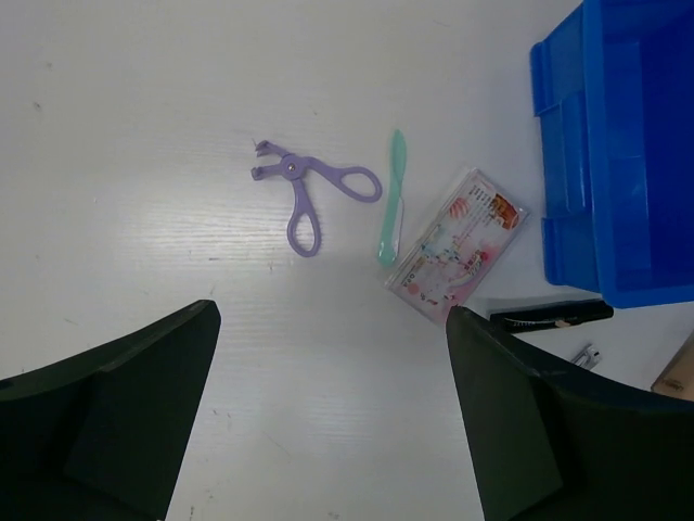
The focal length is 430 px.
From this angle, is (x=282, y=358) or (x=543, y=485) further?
(x=282, y=358)

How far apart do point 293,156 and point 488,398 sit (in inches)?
9.90

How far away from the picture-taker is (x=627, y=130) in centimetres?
33.6

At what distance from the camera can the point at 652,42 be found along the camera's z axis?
12.66 inches

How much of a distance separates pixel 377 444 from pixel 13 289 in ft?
1.049

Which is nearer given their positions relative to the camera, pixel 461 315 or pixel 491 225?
pixel 461 315

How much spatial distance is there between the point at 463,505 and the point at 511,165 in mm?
285

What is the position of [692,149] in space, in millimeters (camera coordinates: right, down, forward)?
(245, -82, 299)

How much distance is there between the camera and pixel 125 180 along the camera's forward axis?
1.088ft

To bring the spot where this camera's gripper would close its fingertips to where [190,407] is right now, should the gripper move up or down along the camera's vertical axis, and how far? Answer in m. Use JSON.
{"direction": "down", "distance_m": 0.026}

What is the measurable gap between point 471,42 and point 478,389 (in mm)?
303

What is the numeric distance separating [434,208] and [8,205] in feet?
1.103

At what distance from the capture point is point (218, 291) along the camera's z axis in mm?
340

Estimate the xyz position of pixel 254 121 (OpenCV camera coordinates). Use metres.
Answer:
(-0.072, -0.111, 0.330)

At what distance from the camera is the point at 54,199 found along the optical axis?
33.2 centimetres

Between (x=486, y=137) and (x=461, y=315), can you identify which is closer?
(x=461, y=315)

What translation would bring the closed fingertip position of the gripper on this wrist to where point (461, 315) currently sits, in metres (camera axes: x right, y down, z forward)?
(0.042, -0.001, -0.014)

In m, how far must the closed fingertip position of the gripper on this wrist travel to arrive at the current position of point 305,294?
0.194

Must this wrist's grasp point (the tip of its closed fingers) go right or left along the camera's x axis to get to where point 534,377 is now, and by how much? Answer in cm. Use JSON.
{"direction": "right", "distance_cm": 4.3}

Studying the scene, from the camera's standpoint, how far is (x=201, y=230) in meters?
0.336

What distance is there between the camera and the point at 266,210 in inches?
13.21

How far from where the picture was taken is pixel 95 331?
34.0cm

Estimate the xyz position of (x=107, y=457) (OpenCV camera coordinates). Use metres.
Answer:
(-0.047, 0.038, 0.083)

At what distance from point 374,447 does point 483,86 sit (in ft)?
0.996

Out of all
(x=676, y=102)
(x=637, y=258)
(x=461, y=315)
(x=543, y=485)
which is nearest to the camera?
(x=543, y=485)

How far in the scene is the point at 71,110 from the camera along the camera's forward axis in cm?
32.7

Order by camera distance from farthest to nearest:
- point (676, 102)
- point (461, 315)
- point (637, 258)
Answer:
point (637, 258) → point (676, 102) → point (461, 315)
